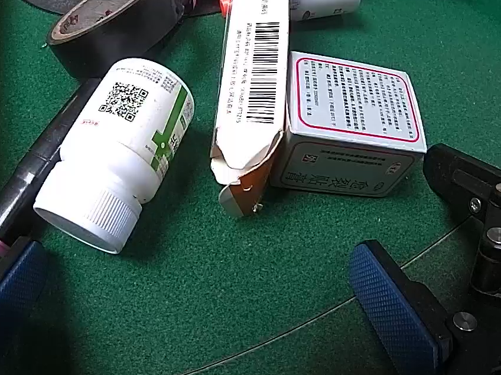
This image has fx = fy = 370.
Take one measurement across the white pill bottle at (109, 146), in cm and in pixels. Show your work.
Physical span ~ 3.3 cm
Edges: (70, 126), (165, 176)
Span in the image = sqrt((165 - 70)**2 + (176 - 126)**2) = 107 px
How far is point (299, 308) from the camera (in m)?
0.110
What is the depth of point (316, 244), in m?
0.121
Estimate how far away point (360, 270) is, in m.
0.101
